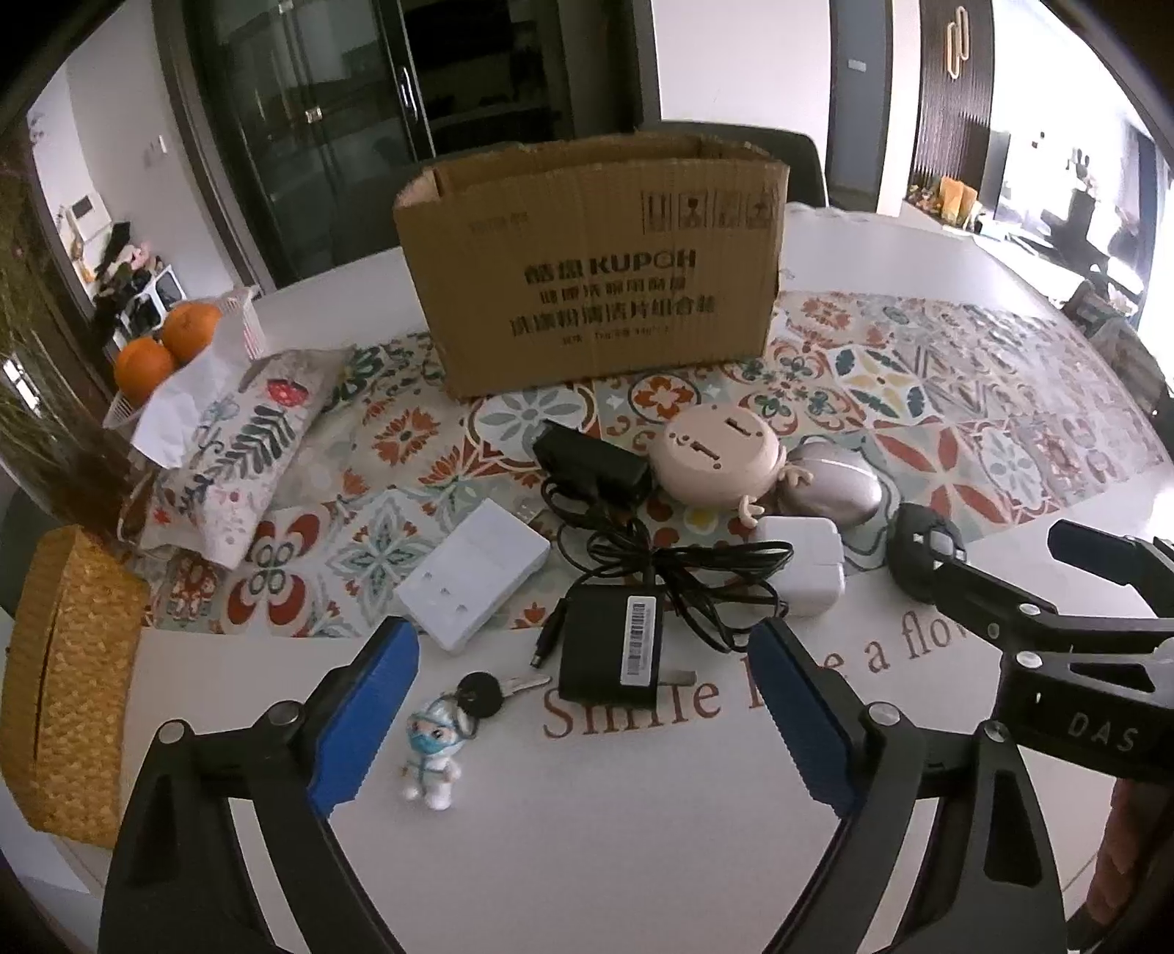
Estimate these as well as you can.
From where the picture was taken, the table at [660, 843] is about 149 mm away.
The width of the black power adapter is 41 mm.
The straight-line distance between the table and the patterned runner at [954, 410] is 365 mm.
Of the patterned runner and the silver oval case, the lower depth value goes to the silver oval case.
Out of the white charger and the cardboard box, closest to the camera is the white charger.
